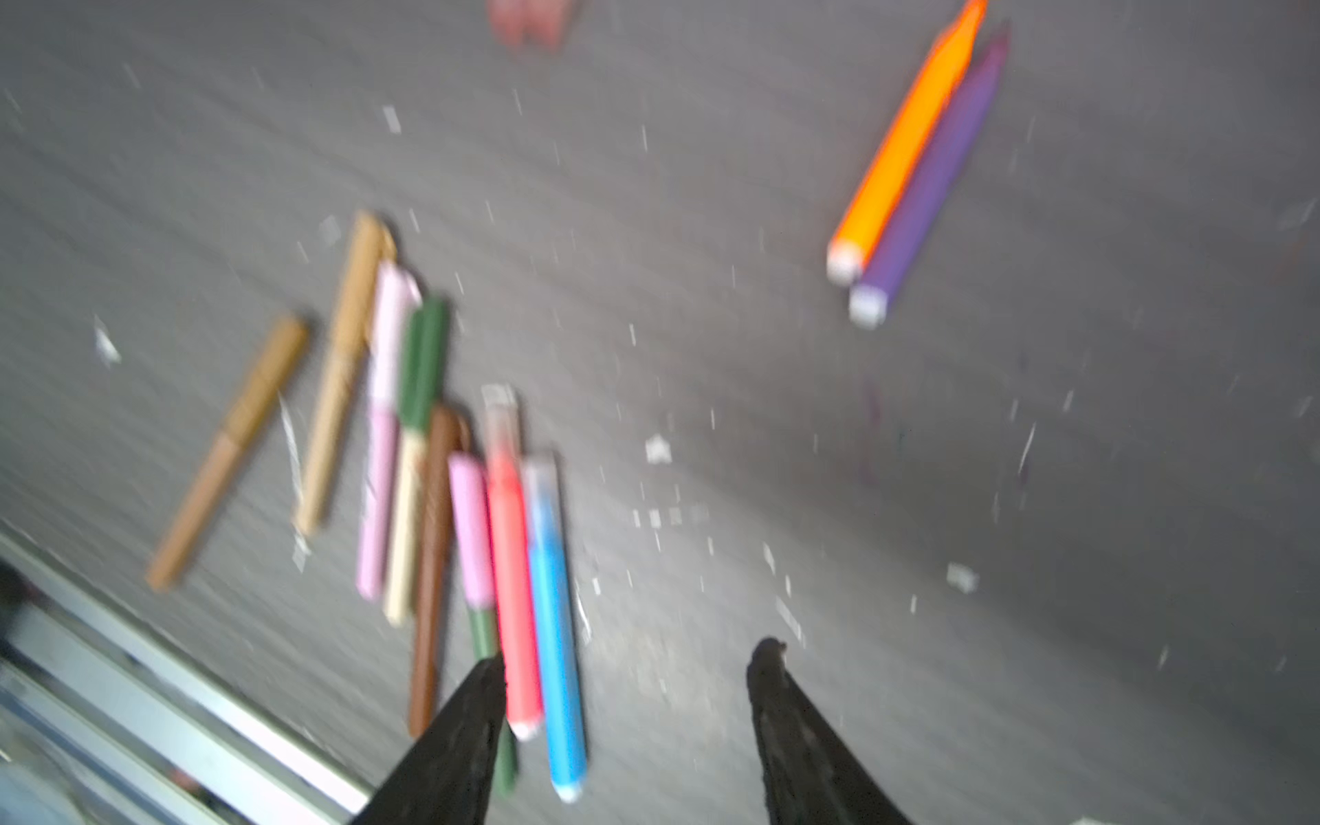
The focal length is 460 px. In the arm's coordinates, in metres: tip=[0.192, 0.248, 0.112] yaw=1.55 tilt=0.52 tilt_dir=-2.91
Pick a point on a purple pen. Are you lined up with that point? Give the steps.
Purple pen: at (396, 287)
Spot straight below the gripper: (663, 545)
Gap right in the picture ≈ -0.117 m
Gap up in the picture ≈ 0.108 m
Picture right, in the arm's axes = (cos(yaw), sin(yaw)) = (cos(1.55), sin(1.55)) = (0.021, 1.000)
Picture up, in the arm's axes = (-sin(yaw), cos(yaw)) = (-1.000, 0.021)
Move = gap right × picture right + gap up × picture up = -0.117 × (0.021, 1.000) + 0.108 × (-1.000, 0.021) = (-0.110, -0.115) m
New position = tip + move = (0.192, 0.248) + (-0.110, -0.115) = (0.082, 0.133) m
Distance to move = √((-0.110)² + (-0.115)²) = 0.159 m
Lined up (within 0.02 m)? 0.159 ≥ 0.02, so no
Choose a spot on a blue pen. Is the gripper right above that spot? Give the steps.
Blue pen: at (557, 654)
Spot straight below the gripper: (663, 545)
Gap right in the picture ≈ -0.044 m
Gap up in the picture ≈ -0.041 m
Picture right, in the arm's axes = (cos(yaw), sin(yaw)) = (cos(1.55), sin(1.55)) = (0.021, 1.000)
Picture up, in the arm's axes = (-sin(yaw), cos(yaw)) = (-1.000, 0.021)
Move = gap right × picture right + gap up × picture up = -0.044 × (0.021, 1.000) + (-0.041) × (-1.000, 0.021) = (0.040, -0.045) m
New position = tip + move = (0.192, 0.248) + (0.040, -0.045) = (0.232, 0.203) m
Distance to move = √(0.040² + (-0.045)²) = 0.060 m
Lined up (within 0.02 m)? 0.060 ≥ 0.02, so no
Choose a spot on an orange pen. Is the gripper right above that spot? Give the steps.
Orange pen: at (877, 196)
Spot straight below the gripper: (663, 545)
Gap right in the picture ≈ 0.088 m
Gap up in the picture ≈ 0.136 m
Picture right, in the arm's axes = (cos(yaw), sin(yaw)) = (cos(1.55), sin(1.55)) = (0.021, 1.000)
Picture up, in the arm's axes = (-sin(yaw), cos(yaw)) = (-1.000, 0.021)
Move = gap right × picture right + gap up × picture up = 0.088 × (0.021, 1.000) + 0.136 × (-1.000, 0.021) = (-0.134, 0.091) m
New position = tip + move = (0.192, 0.248) + (-0.134, 0.091) = (0.058, 0.339) m
Distance to move = √((-0.134)² + 0.091²) = 0.162 m
Lined up (within 0.02 m)? 0.162 ≥ 0.02, so no
